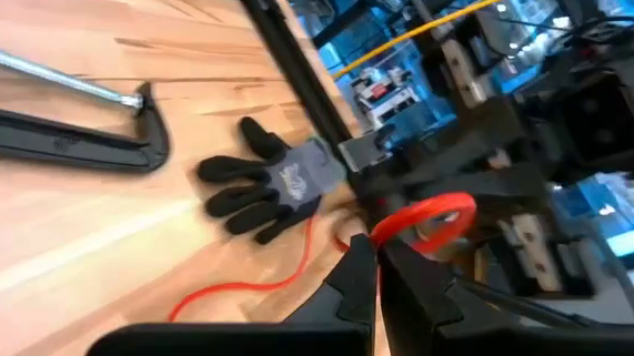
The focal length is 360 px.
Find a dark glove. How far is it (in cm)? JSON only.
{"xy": [279, 200], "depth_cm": 38.9}
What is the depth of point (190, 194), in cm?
32.2
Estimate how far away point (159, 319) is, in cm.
25.3
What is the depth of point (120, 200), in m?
0.269
